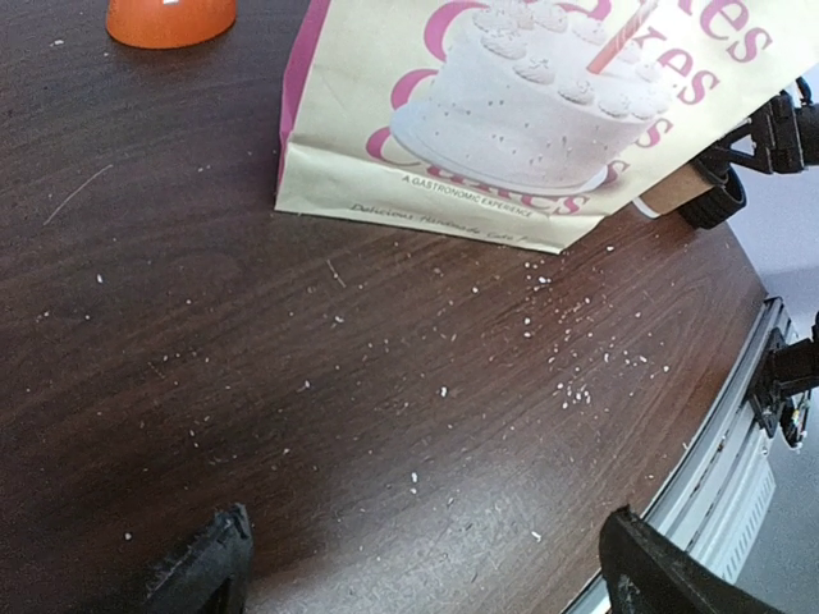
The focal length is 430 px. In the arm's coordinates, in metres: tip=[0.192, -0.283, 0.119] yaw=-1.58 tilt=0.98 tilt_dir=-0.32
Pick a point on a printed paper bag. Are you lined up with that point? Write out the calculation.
Printed paper bag: at (493, 120)
Going straight down, the gripper lands at: (330, 527)
Error right in the picture ≈ 0.030 m
Error up in the picture ≈ 0.161 m
Picture right, in the arm's axes = (cos(yaw), sin(yaw)) = (cos(-1.58), sin(-1.58)) = (-0.009, -1.000)
Picture up, in the arm's axes = (-sin(yaw), cos(yaw)) = (1.000, -0.009)
Move = error right × picture right + error up × picture up = 0.030 × (-0.009, -1.000) + 0.161 × (1.000, -0.009) = (0.161, -0.031) m
New position = tip + move = (0.192, -0.283) + (0.161, -0.031) = (0.353, -0.314) m
Length of the move = √(0.161² + (-0.031)²) = 0.164 m
Lined up (within 0.02 m)? 0.164 ≥ 0.02, so no
